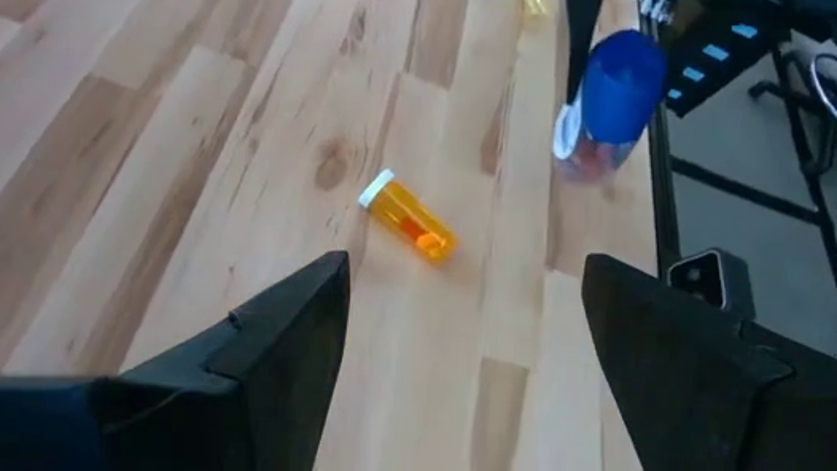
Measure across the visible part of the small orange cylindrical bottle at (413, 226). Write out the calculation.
Actual size ≈ 6.7 cm
Opposite edges: (371, 183), (446, 259)
Apparent size = √((446 − 371)² + (259 − 183)²) = 107 px
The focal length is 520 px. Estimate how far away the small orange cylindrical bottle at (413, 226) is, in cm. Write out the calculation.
Distance from the camera = focal length × actual size / apparent size = 520 × 6.7 / 107 = 32.6 cm
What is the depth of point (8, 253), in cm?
25.0
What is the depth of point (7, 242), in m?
0.252
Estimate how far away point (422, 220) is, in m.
0.320
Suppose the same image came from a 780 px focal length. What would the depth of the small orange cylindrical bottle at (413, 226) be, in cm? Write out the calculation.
Distance from the camera = focal length × actual size / apparent size = 780 × 6.7 / 107 = 48.8 cm
